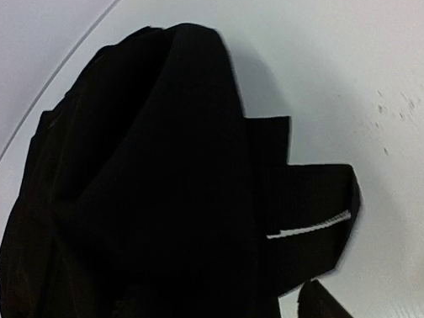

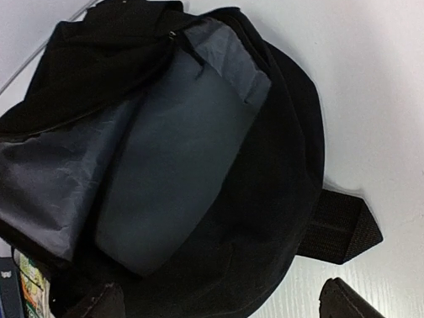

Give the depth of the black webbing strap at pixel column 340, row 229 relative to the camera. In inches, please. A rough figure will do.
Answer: 8 inches
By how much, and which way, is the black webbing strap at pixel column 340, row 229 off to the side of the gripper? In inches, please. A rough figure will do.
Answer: right 3 inches
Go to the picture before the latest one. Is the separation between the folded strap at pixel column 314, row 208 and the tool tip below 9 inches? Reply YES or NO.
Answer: YES
